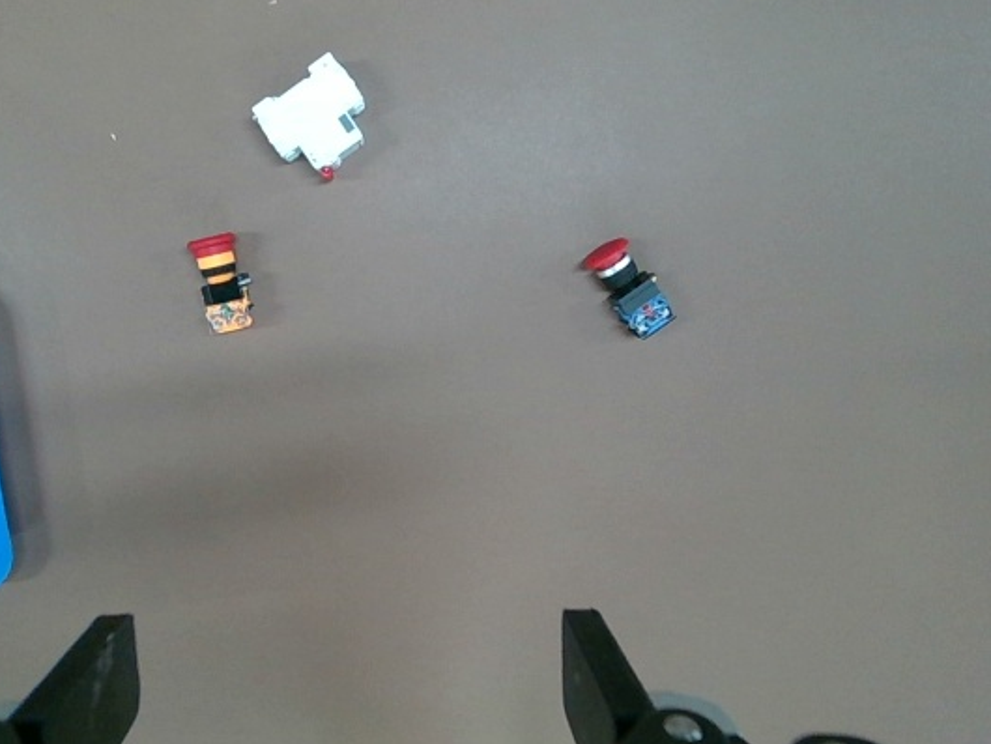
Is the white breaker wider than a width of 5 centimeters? Yes
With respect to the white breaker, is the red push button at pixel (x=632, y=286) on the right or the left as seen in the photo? right
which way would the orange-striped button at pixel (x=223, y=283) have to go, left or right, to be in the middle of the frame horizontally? right
